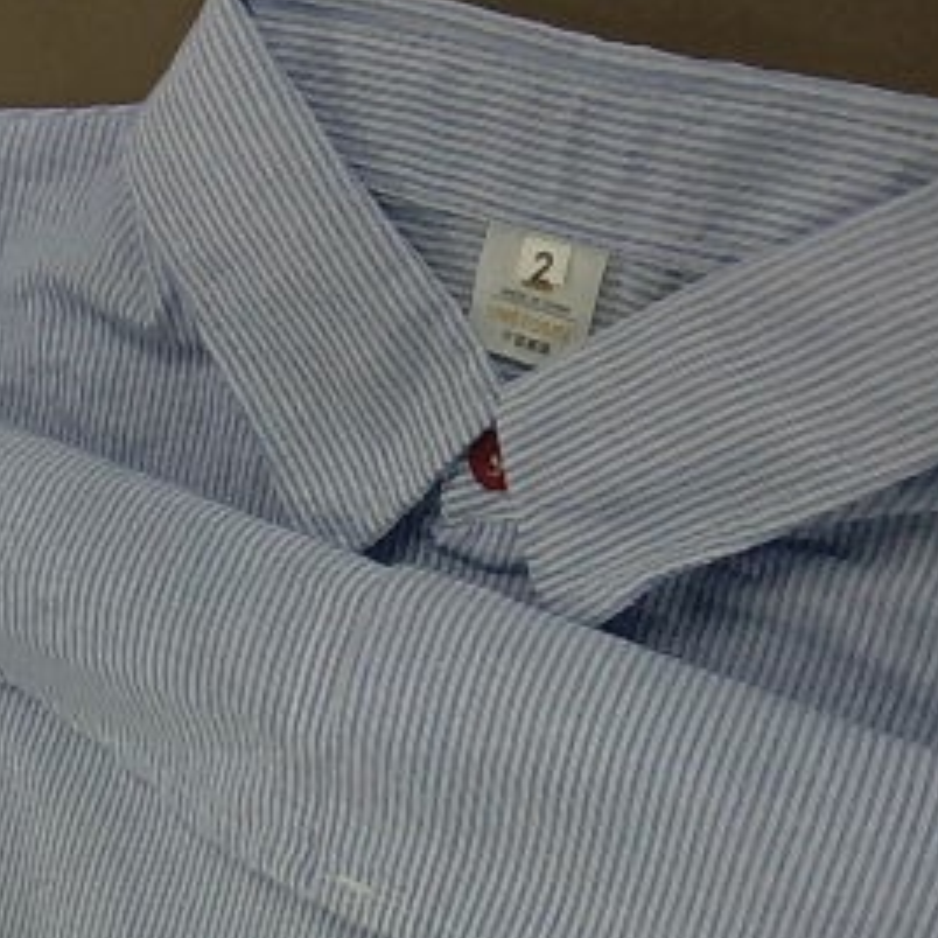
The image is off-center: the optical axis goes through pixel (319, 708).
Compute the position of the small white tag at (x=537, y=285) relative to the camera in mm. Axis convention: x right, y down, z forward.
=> [41, -80, 306]
